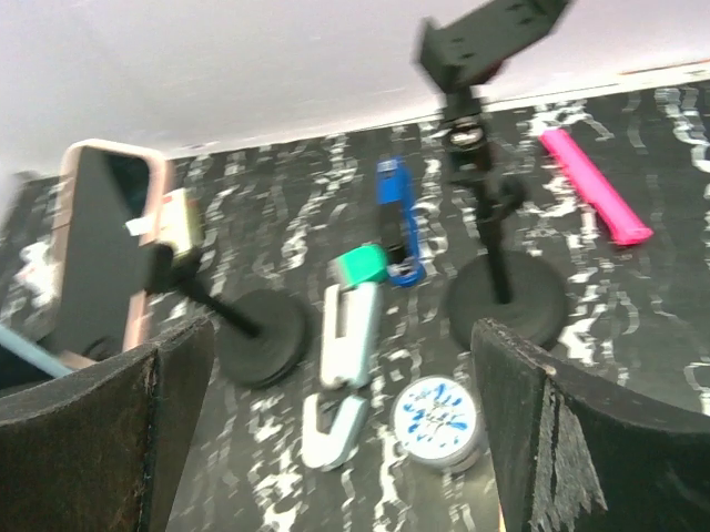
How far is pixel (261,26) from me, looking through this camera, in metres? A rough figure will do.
approximately 0.54 m
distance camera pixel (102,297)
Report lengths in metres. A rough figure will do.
approximately 0.32 m
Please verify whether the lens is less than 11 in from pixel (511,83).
no
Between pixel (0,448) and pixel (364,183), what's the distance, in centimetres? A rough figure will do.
approximately 54 cm
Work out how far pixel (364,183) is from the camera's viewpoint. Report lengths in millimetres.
approximately 586 mm
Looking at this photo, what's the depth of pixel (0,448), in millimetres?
approximately 62 mm
